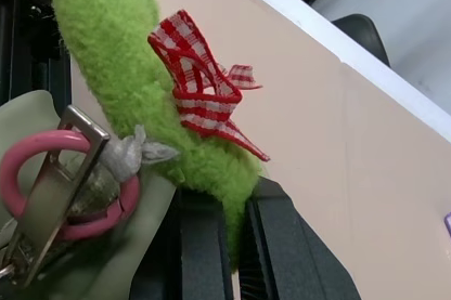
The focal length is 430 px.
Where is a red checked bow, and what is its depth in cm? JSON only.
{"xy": [205, 88], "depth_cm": 7.9}
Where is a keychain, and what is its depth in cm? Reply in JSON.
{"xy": [125, 65], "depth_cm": 7.5}
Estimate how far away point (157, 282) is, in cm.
6.6
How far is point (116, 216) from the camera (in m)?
0.08
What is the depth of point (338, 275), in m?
0.07
